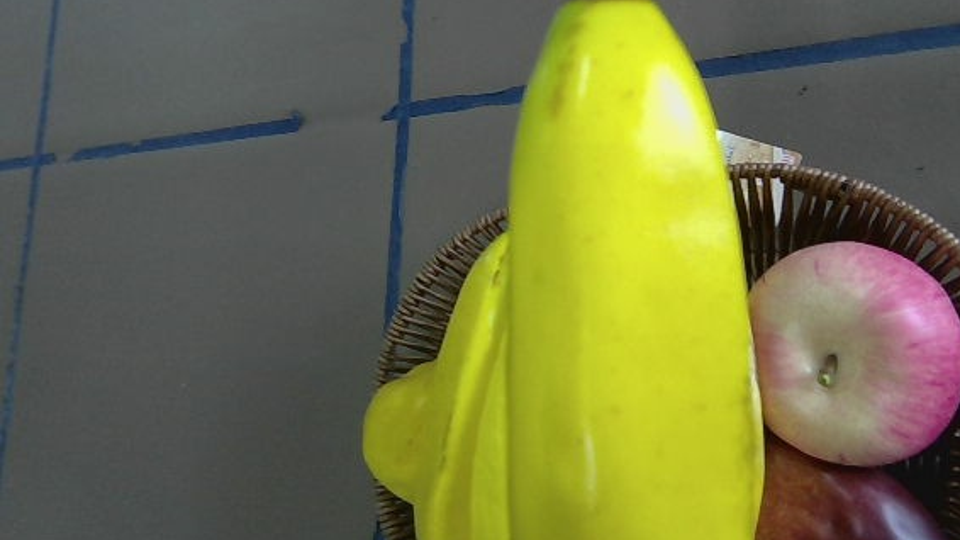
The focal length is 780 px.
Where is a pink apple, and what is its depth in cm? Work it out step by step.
Pixel: (860, 347)
Endpoints: (848, 241), (874, 464)
Size in pixels = sqrt((874 - 848)^2 + (464 - 241)^2) = 225 px
True size ≈ 8.0 cm
Depth = focal length * true size / size in pixels = 780 * 8.0 / 225 = 27.7 cm
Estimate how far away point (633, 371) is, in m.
0.115
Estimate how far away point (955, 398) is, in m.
0.276
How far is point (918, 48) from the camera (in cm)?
35.9
